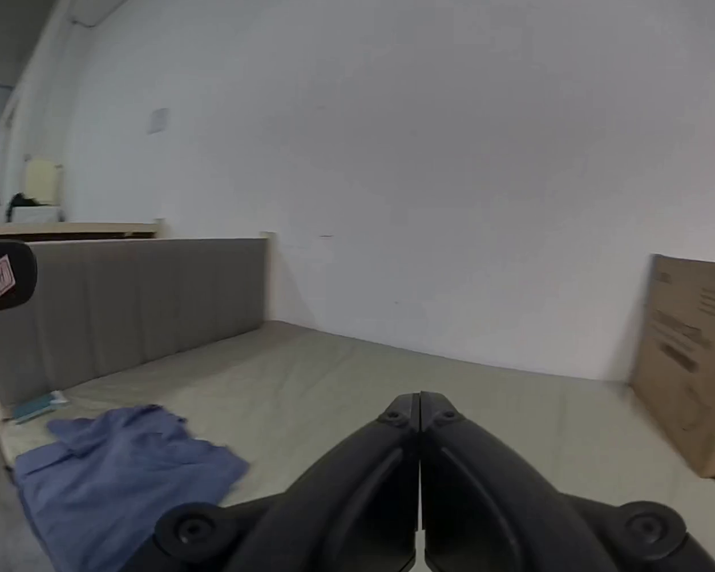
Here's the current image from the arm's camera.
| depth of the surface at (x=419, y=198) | 113.7 cm. |
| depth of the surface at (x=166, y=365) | 86.1 cm. |
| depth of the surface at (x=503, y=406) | 80.2 cm. |
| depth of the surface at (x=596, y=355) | 94.9 cm. |
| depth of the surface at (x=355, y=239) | 125.7 cm. |
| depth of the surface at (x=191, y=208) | 160.0 cm. |
